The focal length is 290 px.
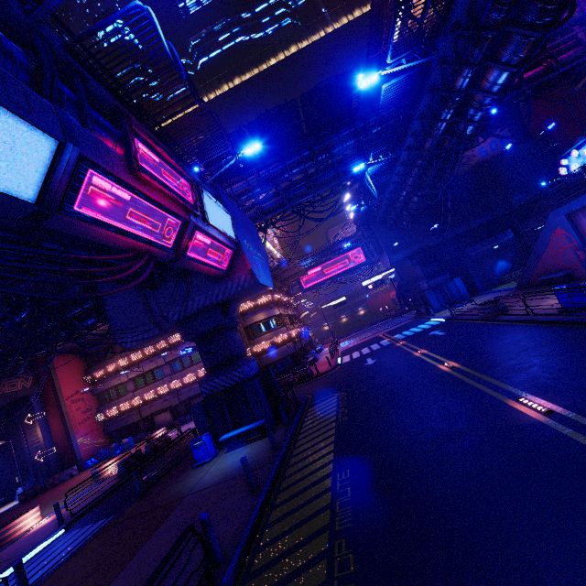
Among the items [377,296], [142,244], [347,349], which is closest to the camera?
[142,244]

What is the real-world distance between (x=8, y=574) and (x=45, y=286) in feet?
44.8

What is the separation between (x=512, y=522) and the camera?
4.73m

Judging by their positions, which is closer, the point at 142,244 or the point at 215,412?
the point at 142,244

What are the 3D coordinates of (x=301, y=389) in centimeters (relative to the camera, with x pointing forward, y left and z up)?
(2362, -70, -779)

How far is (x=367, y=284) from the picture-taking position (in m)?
39.5

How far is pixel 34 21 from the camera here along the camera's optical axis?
636cm

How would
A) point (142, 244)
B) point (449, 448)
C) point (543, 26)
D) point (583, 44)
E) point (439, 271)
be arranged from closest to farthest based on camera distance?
point (449, 448) < point (142, 244) < point (543, 26) < point (583, 44) < point (439, 271)

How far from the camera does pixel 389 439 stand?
9227 mm

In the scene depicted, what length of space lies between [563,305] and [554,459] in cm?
1123

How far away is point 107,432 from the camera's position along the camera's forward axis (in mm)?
33656

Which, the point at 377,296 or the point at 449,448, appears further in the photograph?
the point at 377,296

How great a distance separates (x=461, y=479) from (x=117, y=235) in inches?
402

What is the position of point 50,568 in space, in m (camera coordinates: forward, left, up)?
(10.58, 8.74, -9.93)

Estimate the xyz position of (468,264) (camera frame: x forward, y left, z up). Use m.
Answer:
(32.72, -19.58, 3.22)

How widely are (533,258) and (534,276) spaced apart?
166 centimetres

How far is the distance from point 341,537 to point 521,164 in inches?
1600

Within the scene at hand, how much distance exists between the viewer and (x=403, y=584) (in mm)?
4496

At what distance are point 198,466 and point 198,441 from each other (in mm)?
1087

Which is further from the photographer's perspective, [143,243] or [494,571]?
[143,243]

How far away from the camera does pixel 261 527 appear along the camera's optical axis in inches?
296

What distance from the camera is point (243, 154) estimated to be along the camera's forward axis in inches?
939

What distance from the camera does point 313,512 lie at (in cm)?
721
